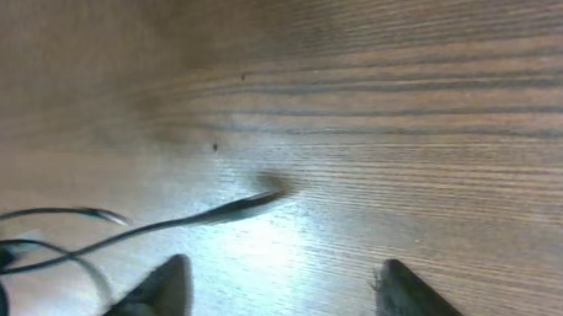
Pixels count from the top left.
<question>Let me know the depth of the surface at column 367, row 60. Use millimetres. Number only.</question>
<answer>169</answer>
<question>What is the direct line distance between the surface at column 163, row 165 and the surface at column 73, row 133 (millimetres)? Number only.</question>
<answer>105</answer>
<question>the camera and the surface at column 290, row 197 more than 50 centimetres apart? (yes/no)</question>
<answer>no</answer>
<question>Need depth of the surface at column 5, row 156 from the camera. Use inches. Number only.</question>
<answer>16.4</answer>
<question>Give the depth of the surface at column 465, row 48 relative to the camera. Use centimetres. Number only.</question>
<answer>14.6</answer>
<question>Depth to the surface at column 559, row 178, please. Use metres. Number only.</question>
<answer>0.146</answer>
